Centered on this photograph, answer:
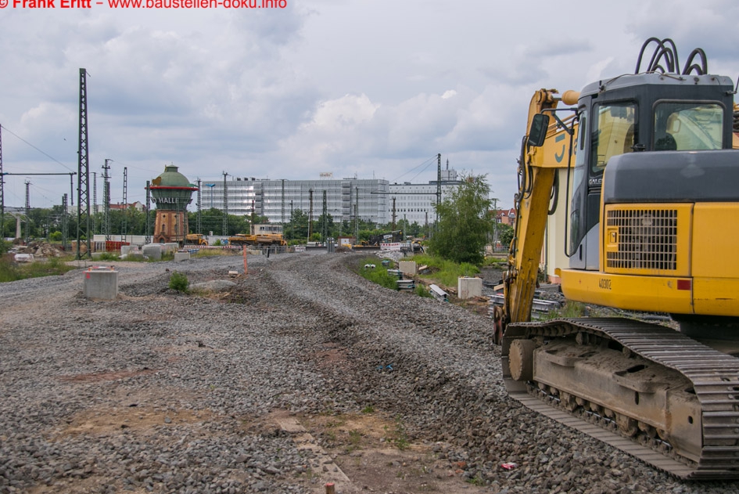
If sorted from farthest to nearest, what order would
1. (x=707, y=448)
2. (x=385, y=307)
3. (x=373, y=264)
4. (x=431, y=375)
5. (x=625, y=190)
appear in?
(x=373, y=264)
(x=385, y=307)
(x=431, y=375)
(x=625, y=190)
(x=707, y=448)

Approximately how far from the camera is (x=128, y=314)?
17.6 m

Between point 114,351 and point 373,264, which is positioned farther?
point 373,264

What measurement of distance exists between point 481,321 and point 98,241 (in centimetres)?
5513

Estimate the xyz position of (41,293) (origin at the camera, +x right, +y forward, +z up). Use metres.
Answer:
(-10.40, 21.50, -1.46)

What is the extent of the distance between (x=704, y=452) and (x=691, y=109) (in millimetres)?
3091

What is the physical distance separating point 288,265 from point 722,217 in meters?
34.9

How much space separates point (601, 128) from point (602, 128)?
11mm

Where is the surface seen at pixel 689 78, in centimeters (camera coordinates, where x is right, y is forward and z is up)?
(294, 621, 154)

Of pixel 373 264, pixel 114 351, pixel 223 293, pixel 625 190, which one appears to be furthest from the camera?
pixel 373 264

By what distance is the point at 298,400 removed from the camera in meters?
9.18

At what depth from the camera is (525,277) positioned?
8706 millimetres

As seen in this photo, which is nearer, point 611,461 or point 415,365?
point 611,461

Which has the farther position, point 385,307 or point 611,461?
point 385,307

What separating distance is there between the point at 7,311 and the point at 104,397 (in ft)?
33.4

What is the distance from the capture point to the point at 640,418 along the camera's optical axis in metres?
5.56

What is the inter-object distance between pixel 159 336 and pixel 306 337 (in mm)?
3206

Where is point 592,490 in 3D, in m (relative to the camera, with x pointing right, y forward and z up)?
(1.73, 5.25, -1.88)

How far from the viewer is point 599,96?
655 cm

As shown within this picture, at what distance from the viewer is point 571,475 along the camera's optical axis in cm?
568

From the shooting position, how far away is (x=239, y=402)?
8.87 m

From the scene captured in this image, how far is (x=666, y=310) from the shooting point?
5494 millimetres

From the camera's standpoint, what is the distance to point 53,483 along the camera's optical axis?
5.58m
